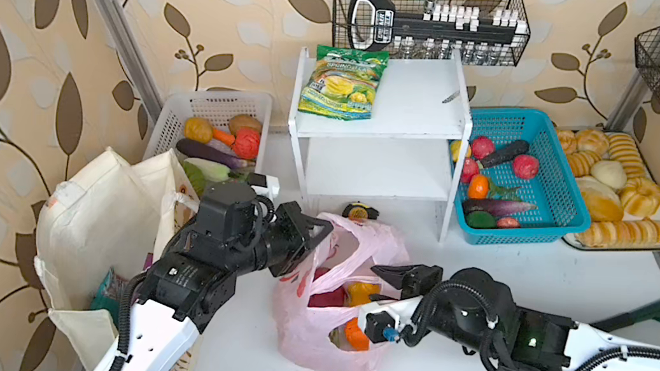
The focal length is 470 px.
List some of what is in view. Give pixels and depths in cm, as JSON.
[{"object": "purple eggplant", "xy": [190, 148], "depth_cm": 113.6}, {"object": "red tomato", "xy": [247, 142], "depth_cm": 109.1}, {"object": "white two-tier shelf", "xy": [399, 154], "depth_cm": 96.2}, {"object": "brown potato", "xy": [195, 130], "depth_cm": 113.9}, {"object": "white plastic vegetable basket", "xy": [167, 132], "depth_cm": 111.5}]
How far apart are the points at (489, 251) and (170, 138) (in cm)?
78.1
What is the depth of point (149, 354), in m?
0.455
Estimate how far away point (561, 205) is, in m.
1.004
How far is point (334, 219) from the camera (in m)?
0.722
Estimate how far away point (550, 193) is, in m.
1.044
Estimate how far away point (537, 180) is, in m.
1.101
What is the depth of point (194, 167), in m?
1.067
